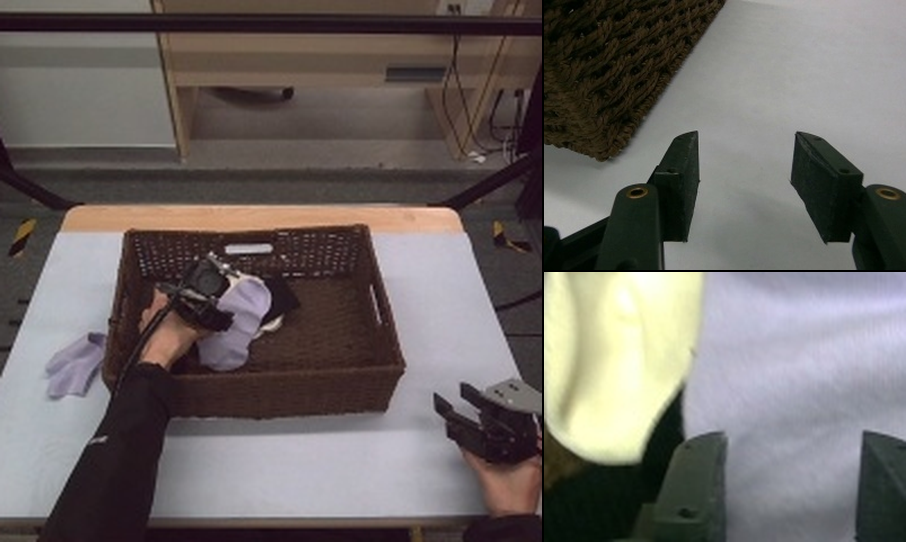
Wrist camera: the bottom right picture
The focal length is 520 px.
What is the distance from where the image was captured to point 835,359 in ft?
0.35

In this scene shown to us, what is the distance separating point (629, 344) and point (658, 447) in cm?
3.3

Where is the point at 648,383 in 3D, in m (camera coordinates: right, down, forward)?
(-0.019, -0.006, 0.135)

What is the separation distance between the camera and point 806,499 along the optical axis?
93 millimetres

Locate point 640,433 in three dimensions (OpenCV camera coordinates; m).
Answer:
(-0.021, 0.007, 0.131)

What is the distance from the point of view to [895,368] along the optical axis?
4.18 inches

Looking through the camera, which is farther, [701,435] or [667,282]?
[667,282]

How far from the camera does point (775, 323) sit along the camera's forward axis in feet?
0.39

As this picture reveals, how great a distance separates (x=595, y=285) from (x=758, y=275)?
4.6 cm

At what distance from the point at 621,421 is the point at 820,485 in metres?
0.06

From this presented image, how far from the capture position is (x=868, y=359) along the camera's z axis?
10.7 cm

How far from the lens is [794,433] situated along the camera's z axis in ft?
0.35

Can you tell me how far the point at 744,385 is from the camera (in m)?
0.11

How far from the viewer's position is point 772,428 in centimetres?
11.0

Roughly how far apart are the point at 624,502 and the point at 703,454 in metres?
0.05

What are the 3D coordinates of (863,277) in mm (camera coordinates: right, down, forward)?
(30, -28, 114)

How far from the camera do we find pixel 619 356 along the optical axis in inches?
5.46

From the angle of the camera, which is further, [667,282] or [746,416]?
[667,282]

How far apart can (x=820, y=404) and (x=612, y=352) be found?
0.196 ft
